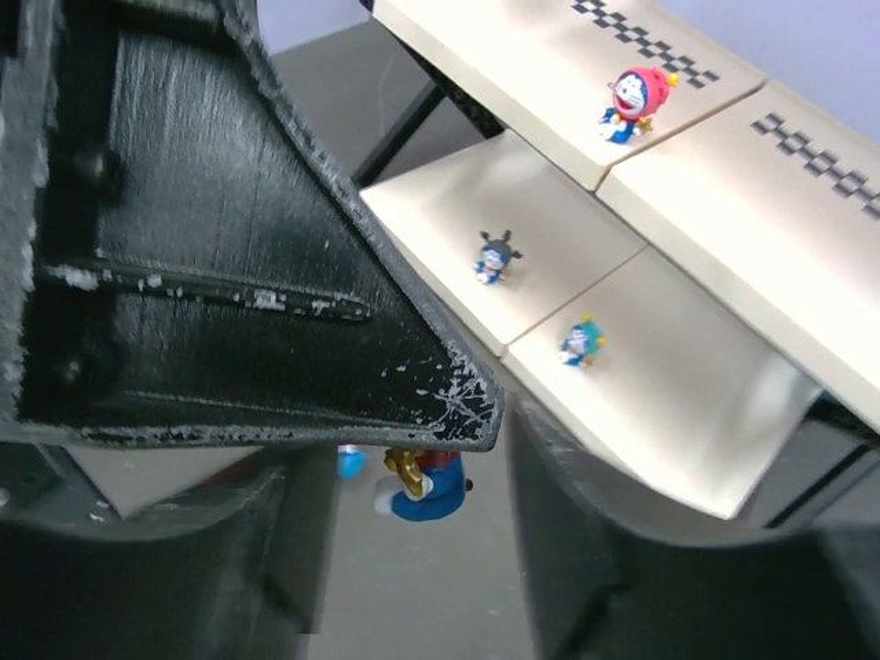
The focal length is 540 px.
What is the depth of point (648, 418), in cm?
47.7
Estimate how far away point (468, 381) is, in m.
0.101
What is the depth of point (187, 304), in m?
0.084
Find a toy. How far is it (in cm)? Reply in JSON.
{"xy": [640, 90], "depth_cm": 31.5}
